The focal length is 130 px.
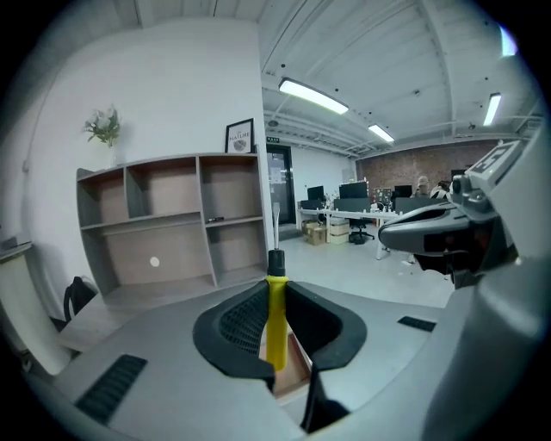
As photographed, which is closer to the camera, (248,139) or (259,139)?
(248,139)

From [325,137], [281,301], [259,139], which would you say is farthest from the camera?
[325,137]

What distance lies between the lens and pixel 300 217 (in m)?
3.961

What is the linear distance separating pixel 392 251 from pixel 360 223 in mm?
1051

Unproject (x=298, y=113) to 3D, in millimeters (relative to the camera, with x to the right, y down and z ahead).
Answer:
(520, -2264, 2334)

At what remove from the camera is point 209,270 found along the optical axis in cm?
62.0

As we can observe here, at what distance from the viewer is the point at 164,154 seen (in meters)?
0.480

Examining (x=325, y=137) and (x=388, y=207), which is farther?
(x=325, y=137)

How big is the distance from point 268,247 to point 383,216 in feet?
6.778

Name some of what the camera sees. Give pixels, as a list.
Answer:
- yellow-handled screwdriver [276, 320]

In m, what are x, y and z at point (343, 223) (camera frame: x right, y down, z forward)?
(1.613, 0.128, 2.794)

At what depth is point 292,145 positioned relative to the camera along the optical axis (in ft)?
12.001

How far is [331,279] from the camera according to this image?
1587 millimetres

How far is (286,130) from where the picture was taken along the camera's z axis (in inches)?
121.36

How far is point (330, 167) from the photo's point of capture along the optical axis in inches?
167.16

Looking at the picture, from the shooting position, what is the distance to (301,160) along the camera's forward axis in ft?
12.540

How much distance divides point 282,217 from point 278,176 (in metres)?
1.239

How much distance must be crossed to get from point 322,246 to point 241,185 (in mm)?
2616
